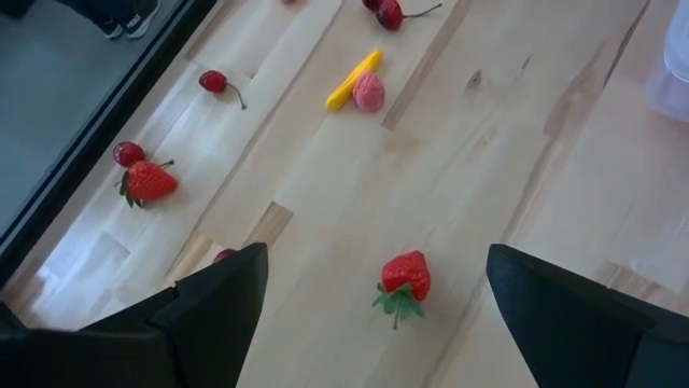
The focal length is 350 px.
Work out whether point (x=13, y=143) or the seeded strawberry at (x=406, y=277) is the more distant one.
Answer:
The more distant is point (x=13, y=143).
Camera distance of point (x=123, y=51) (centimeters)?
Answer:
Roughly 164.0 centimeters from the viewpoint.
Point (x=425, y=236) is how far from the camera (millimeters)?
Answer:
About 248 millimeters.
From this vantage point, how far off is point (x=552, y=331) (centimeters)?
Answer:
I'd estimate 7.8 centimeters.
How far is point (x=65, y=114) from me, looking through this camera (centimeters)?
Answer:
It's 160.3 centimeters away.
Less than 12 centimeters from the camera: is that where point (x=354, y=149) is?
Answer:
no
